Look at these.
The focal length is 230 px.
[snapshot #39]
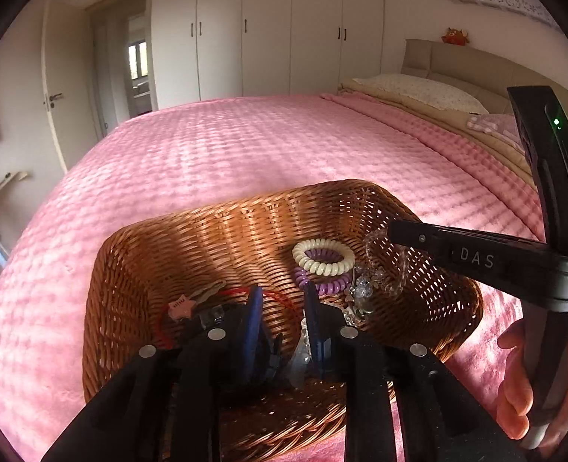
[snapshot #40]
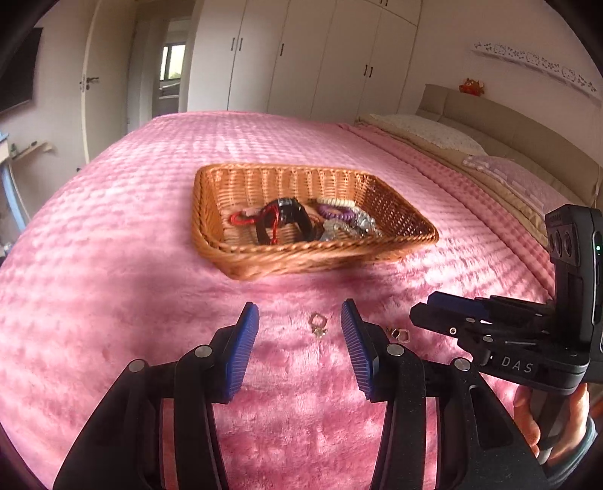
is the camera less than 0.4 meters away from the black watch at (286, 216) Yes.
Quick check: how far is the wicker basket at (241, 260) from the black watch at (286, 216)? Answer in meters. About 0.108 meters.
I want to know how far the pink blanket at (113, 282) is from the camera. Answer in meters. About 0.175 meters.
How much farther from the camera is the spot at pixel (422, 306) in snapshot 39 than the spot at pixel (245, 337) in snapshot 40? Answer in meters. 0.078 meters.
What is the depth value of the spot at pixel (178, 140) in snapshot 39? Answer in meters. About 0.519 meters.
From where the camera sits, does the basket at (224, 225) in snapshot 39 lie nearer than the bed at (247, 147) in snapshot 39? Yes.
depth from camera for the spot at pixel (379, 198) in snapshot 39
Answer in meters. About 0.228 meters.
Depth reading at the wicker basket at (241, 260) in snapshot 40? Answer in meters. About 0.167 meters.
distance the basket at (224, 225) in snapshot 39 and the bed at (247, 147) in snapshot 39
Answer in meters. About 0.309 meters.
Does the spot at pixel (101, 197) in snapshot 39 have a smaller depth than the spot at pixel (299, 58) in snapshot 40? Yes.
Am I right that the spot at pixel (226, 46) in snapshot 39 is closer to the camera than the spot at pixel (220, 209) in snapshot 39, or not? No.
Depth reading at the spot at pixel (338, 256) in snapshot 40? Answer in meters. About 0.199 meters.
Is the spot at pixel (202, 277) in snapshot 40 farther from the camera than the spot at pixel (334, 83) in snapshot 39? No.
